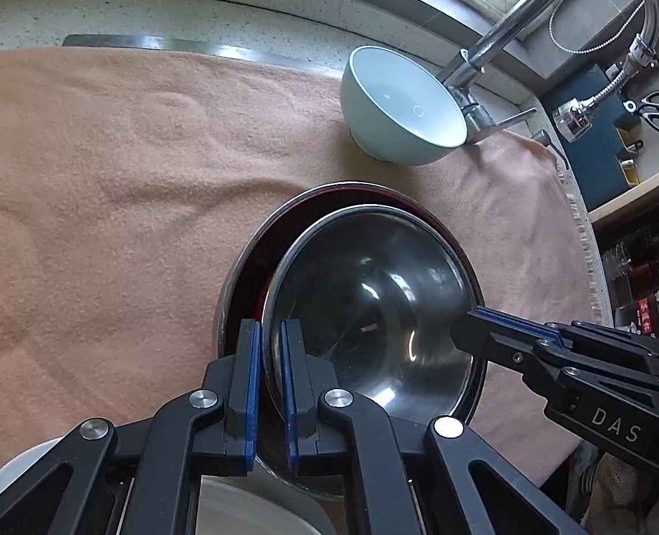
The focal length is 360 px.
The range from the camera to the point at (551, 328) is 6.0 in.
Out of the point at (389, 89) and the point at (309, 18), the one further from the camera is the point at (309, 18).
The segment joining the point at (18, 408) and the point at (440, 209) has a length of 13.2 in.
